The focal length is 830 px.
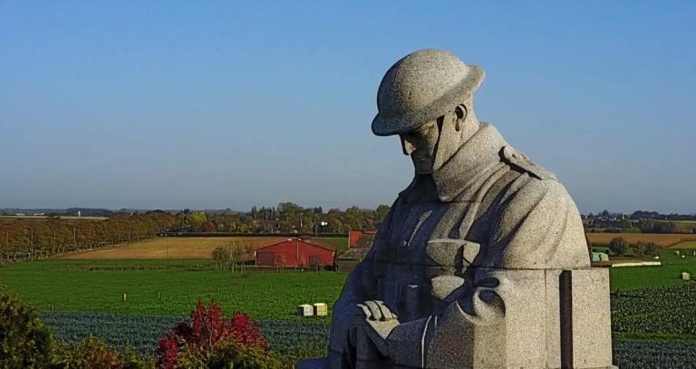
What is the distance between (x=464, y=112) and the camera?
5.51 m

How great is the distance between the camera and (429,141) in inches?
218

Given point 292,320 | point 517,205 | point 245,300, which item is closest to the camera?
point 517,205

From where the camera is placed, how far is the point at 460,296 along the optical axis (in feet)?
17.0

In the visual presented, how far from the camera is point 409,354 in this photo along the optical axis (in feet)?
16.9

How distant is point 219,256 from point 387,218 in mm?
73420

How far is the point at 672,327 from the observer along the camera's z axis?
35531 millimetres

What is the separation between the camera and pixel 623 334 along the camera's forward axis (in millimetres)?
33344

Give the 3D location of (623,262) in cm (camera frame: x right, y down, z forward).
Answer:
(2529, 714, 7625)

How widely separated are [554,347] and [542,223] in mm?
798

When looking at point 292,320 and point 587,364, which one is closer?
point 587,364

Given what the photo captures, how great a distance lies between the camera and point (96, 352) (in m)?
13.7

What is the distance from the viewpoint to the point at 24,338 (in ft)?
41.2

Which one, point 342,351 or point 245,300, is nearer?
point 342,351

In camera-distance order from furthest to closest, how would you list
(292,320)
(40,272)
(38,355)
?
(40,272)
(292,320)
(38,355)

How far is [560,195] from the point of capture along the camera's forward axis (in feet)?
17.6

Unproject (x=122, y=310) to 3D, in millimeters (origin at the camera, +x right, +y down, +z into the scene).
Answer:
(-11954, 6687, 44156)

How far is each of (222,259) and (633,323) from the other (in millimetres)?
48089

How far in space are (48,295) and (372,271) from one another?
2010 inches

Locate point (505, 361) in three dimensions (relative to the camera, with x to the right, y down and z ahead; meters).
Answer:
(0.94, 1.06, 4.98)

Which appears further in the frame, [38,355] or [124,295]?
[124,295]

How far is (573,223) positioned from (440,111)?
3.69 feet

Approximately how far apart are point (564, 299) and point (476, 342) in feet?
2.36
